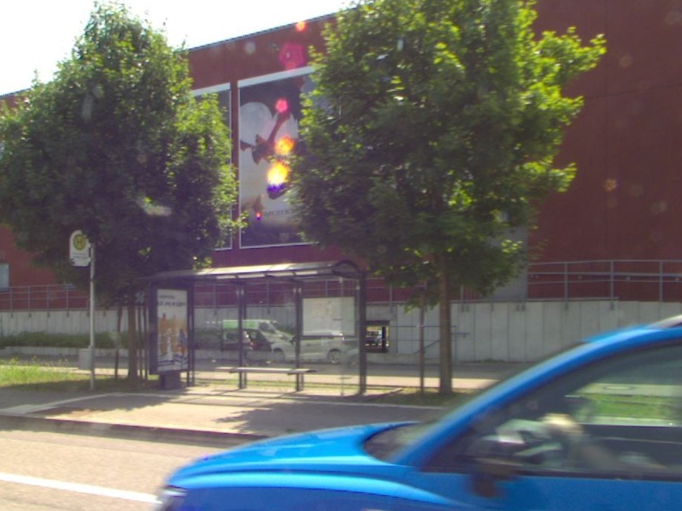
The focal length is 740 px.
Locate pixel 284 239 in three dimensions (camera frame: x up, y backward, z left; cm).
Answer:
(58, -2830, 221)

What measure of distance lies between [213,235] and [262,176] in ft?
38.7

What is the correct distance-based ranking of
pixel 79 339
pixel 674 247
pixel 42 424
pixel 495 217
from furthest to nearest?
1. pixel 79 339
2. pixel 674 247
3. pixel 495 217
4. pixel 42 424

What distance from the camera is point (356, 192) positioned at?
1327 cm

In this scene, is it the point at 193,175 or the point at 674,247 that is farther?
the point at 674,247

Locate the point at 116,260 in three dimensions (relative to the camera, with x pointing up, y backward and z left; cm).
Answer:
(-8, -1624, 509)

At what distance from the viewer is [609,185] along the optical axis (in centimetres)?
2411

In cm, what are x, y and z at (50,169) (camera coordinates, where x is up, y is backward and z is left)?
(180, -1532, 624)

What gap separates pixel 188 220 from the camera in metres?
15.7

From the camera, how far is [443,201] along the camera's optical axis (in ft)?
47.6

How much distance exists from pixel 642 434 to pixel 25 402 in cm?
1239

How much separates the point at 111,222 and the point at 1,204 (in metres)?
2.84

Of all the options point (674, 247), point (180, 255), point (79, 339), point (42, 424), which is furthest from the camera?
point (79, 339)

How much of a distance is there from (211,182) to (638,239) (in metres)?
13.8

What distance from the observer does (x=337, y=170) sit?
1337 cm

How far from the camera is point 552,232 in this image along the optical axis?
24668 mm

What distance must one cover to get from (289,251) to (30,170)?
14.5 m

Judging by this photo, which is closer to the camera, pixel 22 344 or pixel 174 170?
pixel 174 170

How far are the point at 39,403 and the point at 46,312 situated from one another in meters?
19.3

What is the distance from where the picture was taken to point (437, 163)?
13.2 meters

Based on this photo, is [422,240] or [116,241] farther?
[116,241]

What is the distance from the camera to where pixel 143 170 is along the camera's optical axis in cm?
1553

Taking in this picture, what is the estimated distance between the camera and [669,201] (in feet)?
77.0
